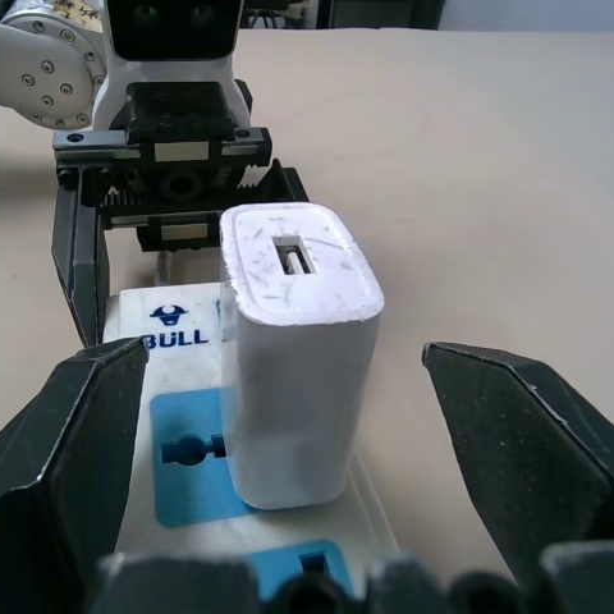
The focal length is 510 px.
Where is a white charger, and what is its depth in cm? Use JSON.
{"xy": [301, 294], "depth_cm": 8.1}
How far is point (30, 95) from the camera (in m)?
0.244
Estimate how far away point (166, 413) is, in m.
0.120
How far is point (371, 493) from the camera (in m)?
0.107
